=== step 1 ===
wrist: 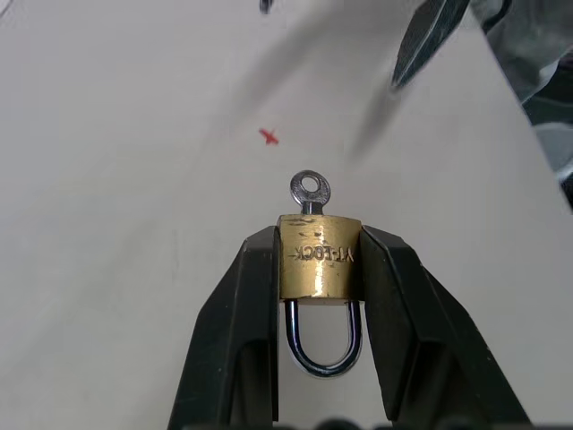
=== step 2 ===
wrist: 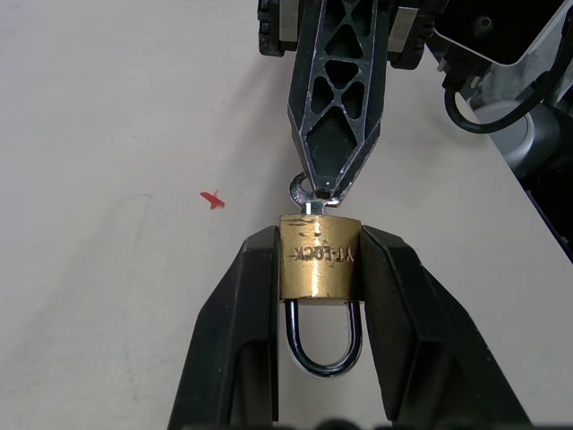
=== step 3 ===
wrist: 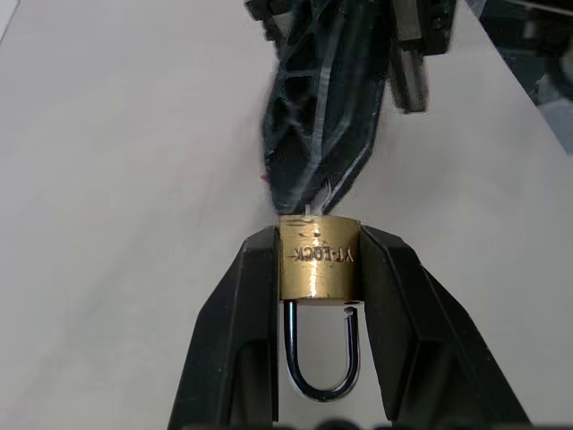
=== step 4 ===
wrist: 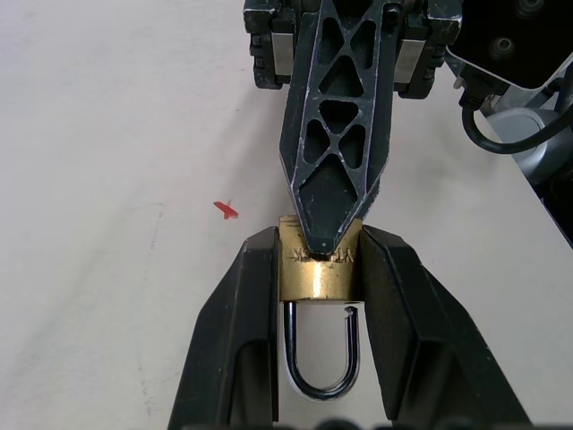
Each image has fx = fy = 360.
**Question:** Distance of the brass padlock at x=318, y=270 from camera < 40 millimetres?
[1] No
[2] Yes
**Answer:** 1

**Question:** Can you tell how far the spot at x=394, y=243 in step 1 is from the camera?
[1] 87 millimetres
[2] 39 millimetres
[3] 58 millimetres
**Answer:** 1

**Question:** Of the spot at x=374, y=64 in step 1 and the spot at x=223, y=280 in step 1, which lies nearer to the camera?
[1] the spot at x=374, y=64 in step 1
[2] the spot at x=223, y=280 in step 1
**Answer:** 2

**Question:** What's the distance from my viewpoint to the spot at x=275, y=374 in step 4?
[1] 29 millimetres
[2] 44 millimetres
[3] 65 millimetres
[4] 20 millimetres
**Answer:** 3

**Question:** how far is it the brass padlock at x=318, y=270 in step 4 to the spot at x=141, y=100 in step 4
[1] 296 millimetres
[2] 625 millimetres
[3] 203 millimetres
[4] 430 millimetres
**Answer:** 3

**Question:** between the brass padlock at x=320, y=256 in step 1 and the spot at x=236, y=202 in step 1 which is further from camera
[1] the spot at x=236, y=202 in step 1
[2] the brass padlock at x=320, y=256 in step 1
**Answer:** 1

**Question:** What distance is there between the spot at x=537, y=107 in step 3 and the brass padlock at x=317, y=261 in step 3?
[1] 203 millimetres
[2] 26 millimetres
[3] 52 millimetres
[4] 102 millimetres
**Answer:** 1

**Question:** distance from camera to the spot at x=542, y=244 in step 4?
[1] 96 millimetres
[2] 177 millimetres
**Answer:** 2

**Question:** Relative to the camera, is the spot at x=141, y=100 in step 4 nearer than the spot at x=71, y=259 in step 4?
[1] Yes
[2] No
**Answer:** 2

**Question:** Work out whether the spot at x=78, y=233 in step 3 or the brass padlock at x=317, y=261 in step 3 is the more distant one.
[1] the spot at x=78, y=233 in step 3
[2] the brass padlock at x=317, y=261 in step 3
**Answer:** 1

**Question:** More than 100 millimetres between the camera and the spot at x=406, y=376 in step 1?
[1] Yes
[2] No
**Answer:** 2

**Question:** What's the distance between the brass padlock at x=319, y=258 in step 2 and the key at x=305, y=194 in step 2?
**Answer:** 19 millimetres

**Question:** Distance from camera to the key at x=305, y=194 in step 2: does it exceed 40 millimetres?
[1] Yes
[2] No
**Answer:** 1

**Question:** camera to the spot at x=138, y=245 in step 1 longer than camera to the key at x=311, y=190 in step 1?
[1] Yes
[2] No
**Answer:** 1

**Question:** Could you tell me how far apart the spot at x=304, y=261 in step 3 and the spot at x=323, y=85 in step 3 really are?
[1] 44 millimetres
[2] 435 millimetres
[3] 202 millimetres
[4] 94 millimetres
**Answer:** 1

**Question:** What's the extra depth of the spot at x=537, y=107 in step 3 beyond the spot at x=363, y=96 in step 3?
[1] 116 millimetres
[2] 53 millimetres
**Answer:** 1

